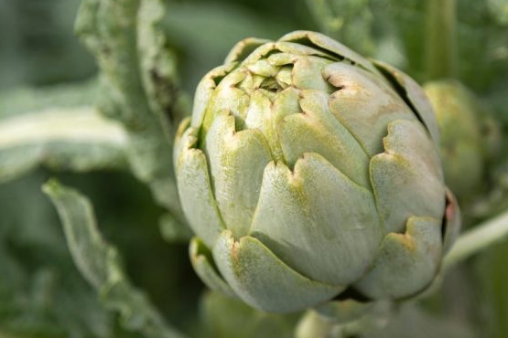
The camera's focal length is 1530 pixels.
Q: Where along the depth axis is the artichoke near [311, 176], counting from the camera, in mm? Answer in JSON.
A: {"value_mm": 464}
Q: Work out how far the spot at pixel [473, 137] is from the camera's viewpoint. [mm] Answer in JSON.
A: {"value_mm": 554}
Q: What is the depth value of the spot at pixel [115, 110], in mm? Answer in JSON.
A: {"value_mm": 575}
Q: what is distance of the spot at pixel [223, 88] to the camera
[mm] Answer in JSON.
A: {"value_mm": 479}
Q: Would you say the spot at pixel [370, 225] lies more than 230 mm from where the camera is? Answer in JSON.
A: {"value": true}
